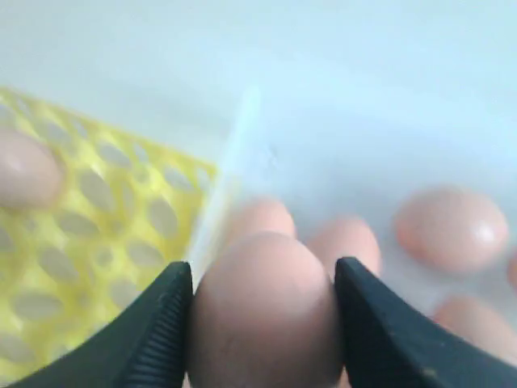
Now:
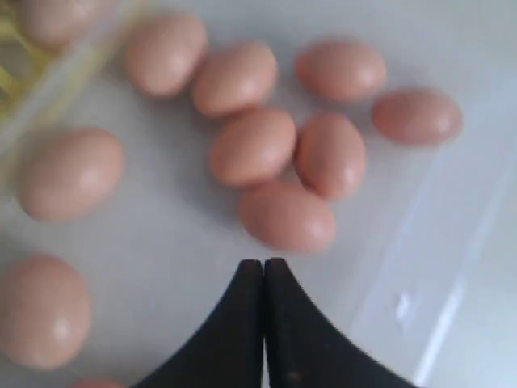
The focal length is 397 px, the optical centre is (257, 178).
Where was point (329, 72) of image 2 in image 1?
[441, 236]
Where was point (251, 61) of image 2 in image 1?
[348, 243]
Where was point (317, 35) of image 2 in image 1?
[410, 183]
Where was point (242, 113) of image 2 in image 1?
hidden
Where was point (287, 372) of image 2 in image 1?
on the gripper
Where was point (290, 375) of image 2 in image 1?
on the gripper
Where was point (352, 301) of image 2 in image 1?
out of view
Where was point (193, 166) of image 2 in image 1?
hidden
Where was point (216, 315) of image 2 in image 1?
on the gripper
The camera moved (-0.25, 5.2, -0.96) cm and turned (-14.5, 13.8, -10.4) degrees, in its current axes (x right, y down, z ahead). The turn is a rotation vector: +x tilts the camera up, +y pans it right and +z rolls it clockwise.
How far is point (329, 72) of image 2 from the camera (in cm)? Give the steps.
Match in image 1: (441, 236)
Lens distortion: small
Without the rotation = (441, 236) rotated by (14.5, -13.8, 10.4) degrees = (330, 156)
Disparity in y = 156 − 72 = 84 px
Pixels from centre = 156 − 178 = -22 px
Depth = (focal length × move down − pixels from centre × move ahead) ÷ disparity = (397 × 5.2 − (-22) × (-0.96)) ÷ 84 = (2064.4 − 21.12) ÷ 84 = 2043.28 ÷ 84 = 24.3 cm
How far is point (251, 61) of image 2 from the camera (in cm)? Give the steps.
Match in image 1: (348, 243)
Lens distortion: small
Without the rotation = (348, 243) rotated by (14.5, -13.8, 10.4) degrees = (247, 148)
Disparity in y = 148 − 61 = 87 px
Pixels from centre = 148 − 178 = -30 px
Depth = (focal length × move down − pixels from centre × move ahead) ÷ disparity = (397 × 5.2 − (-30) × (-0.96)) ÷ 87 = (2064.4 − 28.8) ÷ 87 = 2035.6 ÷ 87 = 23.4 cm
